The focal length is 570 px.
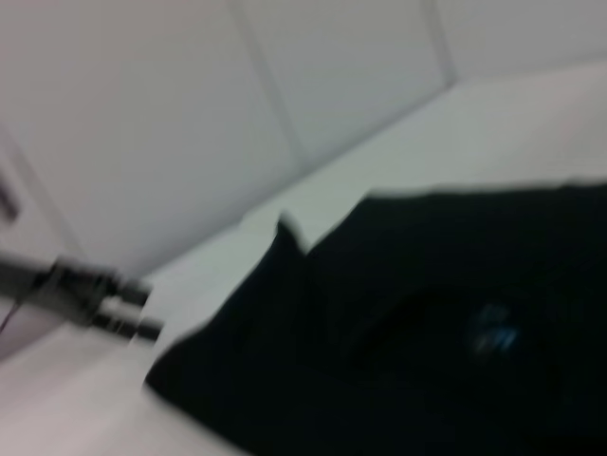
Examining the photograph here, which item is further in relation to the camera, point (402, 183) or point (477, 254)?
point (402, 183)

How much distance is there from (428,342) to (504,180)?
326mm

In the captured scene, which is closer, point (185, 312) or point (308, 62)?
point (185, 312)

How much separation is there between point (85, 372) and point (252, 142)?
466 millimetres

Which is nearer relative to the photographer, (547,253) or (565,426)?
(565,426)

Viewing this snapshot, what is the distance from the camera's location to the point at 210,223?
3.050 feet

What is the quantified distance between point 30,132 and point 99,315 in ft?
1.12

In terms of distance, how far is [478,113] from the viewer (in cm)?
103.0

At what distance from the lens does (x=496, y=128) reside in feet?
2.99

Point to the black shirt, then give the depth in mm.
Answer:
(427, 332), 459 mm

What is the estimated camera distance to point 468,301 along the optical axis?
477 mm

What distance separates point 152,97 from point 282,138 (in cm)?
23.3

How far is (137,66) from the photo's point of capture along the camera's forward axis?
2.778 feet

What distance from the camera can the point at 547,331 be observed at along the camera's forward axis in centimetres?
40.5

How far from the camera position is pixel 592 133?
73.2 centimetres

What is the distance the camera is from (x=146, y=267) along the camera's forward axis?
34.41 inches

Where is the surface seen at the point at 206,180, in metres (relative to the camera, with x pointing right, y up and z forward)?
(-0.165, 0.078, 0.920)

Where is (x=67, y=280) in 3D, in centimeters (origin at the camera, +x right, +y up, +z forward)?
(-22.6, -4.8, 54.3)
